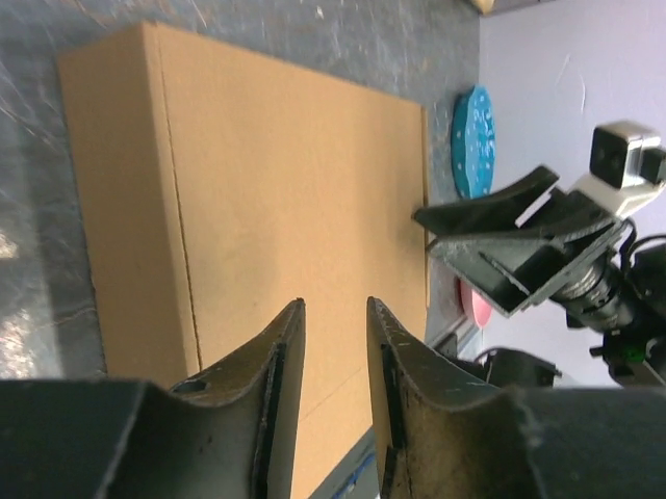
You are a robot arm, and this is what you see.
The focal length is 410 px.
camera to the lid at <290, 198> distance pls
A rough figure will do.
8 inches.
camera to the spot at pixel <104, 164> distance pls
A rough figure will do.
6 inches.
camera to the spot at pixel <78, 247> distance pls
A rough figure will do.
7 inches.
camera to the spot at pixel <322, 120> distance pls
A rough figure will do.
9 inches.
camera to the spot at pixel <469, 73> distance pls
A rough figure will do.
26 inches.
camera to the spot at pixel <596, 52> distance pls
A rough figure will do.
26 inches.
